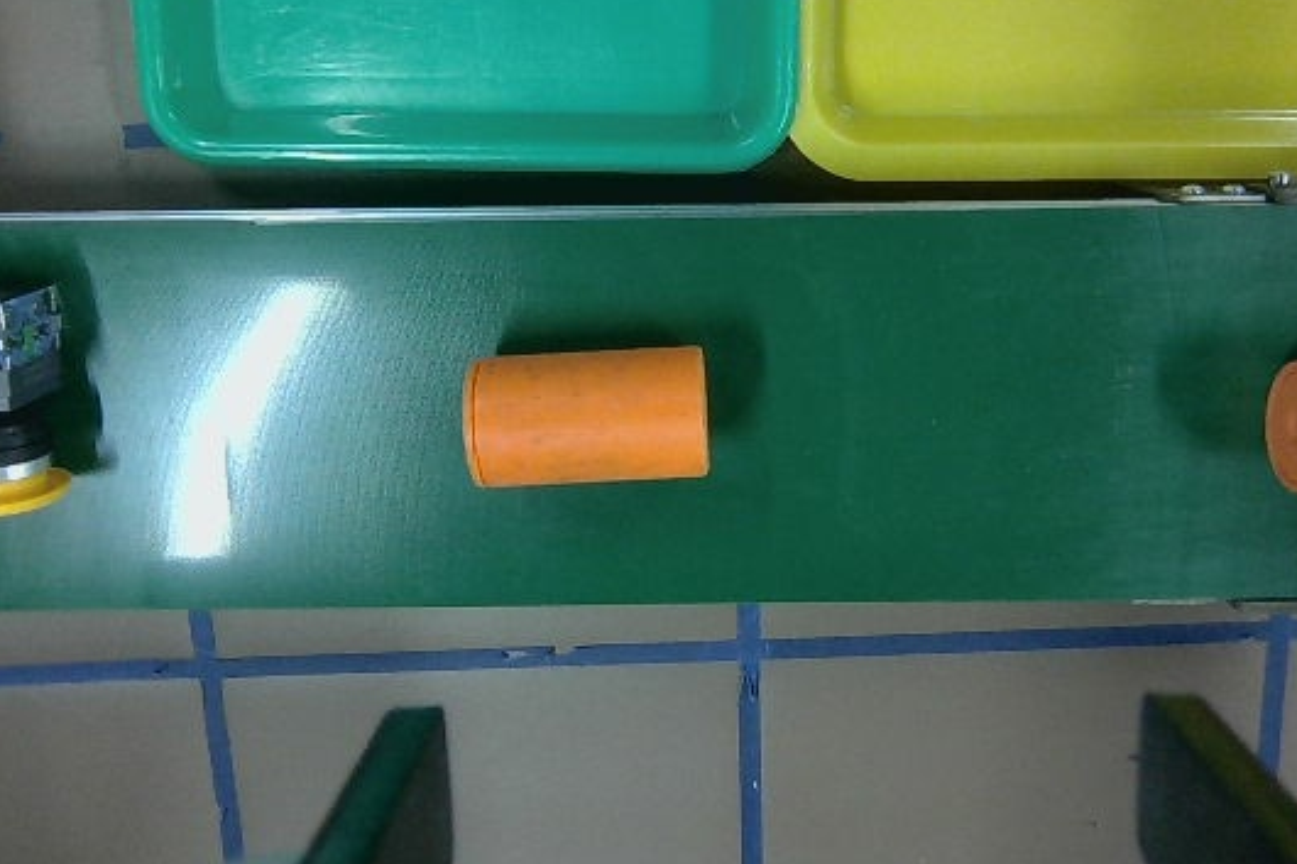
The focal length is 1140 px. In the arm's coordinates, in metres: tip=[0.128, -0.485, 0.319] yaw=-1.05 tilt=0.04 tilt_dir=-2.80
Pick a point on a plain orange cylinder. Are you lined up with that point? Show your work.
Plain orange cylinder: pixel (568, 417)
Going straight down, the gripper lands at: (741, 371)
Offset right in the image ≈ -0.060 m
Offset up in the image ≈ -0.008 m
Image right, in the arm's axes = (cos(yaw), sin(yaw)) = (cos(-1.05), sin(-1.05)) = (0.498, -0.867)
Image up, in the arm's axes = (-sin(yaw), cos(yaw)) = (0.867, 0.498)
Move = offset right × image right + offset up × image up = -0.060 × (0.498, -0.867) + (-0.008) × (0.867, 0.498) = (-0.037, 0.048) m
New position = tip + move = (0.128, -0.485) + (-0.037, 0.048) = (0.091, -0.437) m
Length of the move = √((-0.037)² + 0.048²) = 0.061 m
Lined up (within 0.02 m)? 0.061 ≥ 0.02, so no
